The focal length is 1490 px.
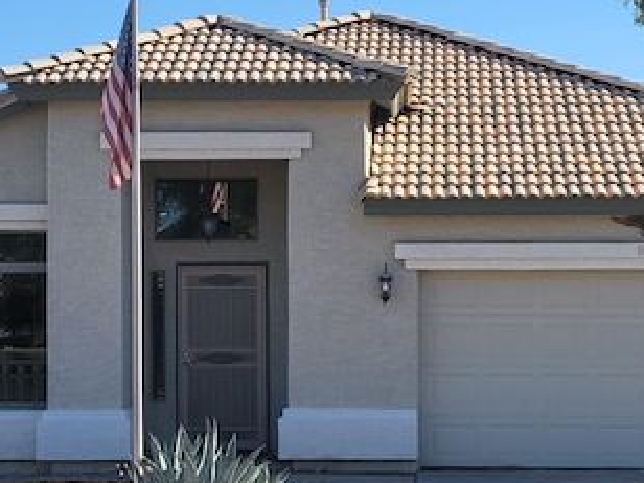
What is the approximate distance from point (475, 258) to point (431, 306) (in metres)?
0.77

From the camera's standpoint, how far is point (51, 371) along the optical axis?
52.6ft

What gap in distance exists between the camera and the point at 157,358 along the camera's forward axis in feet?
57.4

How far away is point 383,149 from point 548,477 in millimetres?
4072

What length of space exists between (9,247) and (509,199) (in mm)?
5465

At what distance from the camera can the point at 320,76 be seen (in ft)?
51.9

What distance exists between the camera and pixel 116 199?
16013 mm

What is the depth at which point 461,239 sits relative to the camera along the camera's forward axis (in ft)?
52.6

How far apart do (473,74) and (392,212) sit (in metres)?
3.97

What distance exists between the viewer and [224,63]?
16.3 m

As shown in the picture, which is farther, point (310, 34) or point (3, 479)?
point (310, 34)

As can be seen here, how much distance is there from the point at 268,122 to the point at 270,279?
2211 millimetres

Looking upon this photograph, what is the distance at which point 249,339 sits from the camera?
57.5ft

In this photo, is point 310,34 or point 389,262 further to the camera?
point 310,34

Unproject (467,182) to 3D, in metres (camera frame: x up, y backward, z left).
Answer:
(0.63, -15.96, -1.55)

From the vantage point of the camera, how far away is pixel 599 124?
17335 mm

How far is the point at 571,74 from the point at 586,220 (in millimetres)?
3527

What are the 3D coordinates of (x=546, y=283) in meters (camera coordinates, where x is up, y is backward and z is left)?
(-0.46, -16.30, -2.46)

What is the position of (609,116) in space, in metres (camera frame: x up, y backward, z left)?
(1.48, -17.57, -3.39)

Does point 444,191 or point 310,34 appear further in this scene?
point 310,34

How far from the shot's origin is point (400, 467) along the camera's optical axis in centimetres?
1586
